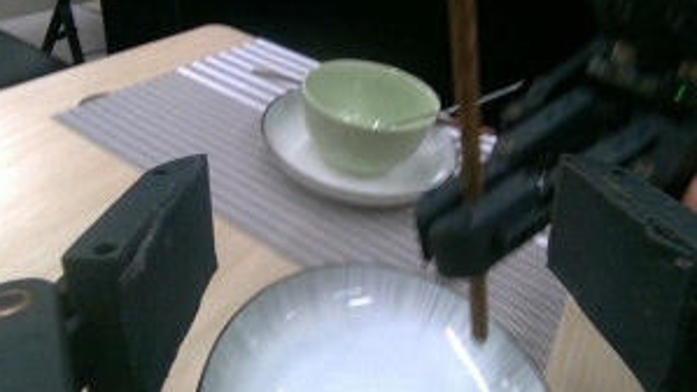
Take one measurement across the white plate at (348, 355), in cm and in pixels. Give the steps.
Actual size ≈ 16.7 cm
Opposite edges: (213, 348), (518, 348)
Size in the image = 518 − 213 = 305 px
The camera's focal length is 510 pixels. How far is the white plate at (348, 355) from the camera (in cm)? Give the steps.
Distance from the camera = focal length × actual size ÷ size in the image = 510 × 16.7 ÷ 305 = 27.9 cm
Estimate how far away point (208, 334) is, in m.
0.302
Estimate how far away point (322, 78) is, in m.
0.464
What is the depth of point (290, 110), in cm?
48.4
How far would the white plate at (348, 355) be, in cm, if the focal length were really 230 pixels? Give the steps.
Distance from the camera = focal length × actual size ÷ size in the image = 230 × 16.7 ÷ 305 = 12.6 cm
